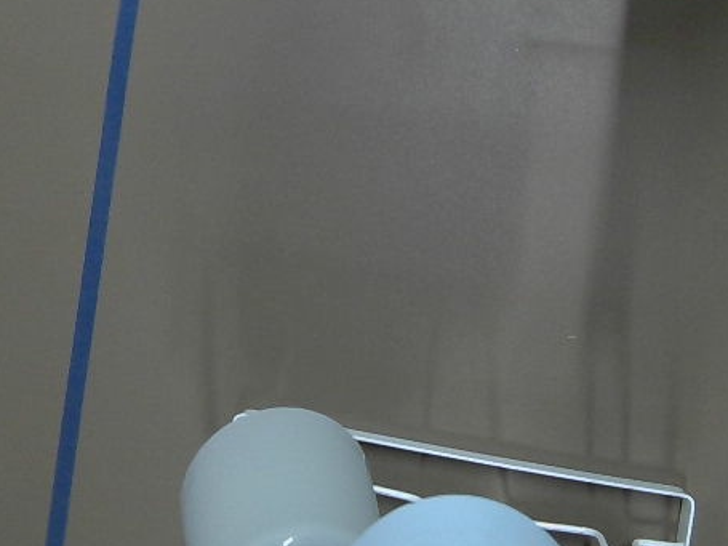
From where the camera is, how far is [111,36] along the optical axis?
39.4 centimetres

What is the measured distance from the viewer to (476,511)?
0.167 m

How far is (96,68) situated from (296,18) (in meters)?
0.107

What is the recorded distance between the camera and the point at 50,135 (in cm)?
39.7

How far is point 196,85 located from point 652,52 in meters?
0.230

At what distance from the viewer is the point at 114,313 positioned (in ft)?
1.282

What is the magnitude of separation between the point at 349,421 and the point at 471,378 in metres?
0.065

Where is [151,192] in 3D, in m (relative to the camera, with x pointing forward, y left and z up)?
(0.390, 0.109, 0.041)

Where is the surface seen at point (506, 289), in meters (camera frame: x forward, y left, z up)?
(0.367, -0.071, -0.008)

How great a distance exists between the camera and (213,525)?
23.6 cm

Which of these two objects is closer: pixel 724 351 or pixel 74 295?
pixel 724 351

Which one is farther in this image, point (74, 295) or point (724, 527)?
point (74, 295)

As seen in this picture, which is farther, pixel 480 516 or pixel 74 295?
pixel 74 295

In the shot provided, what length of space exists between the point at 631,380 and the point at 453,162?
140mm

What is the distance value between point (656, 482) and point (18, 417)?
1.078ft

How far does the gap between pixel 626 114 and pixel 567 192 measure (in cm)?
4.8

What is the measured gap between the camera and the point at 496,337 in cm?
36.7

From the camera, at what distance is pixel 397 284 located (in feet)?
1.225

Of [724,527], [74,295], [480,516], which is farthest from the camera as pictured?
[74,295]

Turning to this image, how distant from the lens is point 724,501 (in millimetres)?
352

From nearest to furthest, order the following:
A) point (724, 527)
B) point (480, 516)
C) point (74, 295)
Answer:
point (480, 516), point (724, 527), point (74, 295)

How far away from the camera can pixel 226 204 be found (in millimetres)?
385

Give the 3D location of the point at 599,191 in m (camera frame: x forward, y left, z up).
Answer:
(0.362, -0.117, 0.041)
